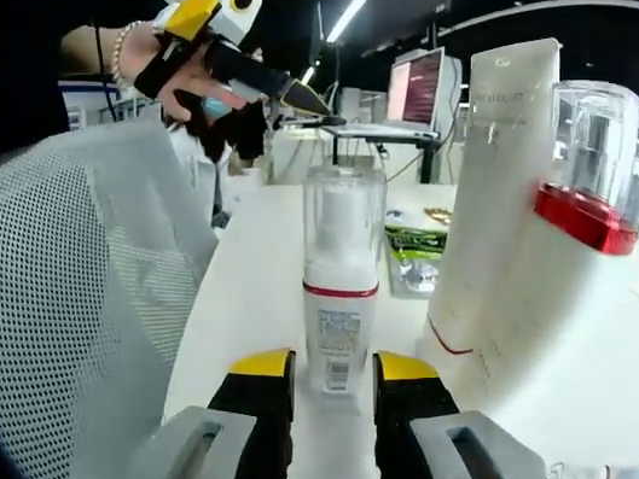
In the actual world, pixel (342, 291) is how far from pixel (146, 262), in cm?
19.4cm
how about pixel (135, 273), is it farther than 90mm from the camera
yes
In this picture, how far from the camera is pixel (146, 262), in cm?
19.3cm
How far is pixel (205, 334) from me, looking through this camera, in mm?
168mm
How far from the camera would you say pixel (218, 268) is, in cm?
25.0cm
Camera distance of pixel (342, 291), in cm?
9.1cm
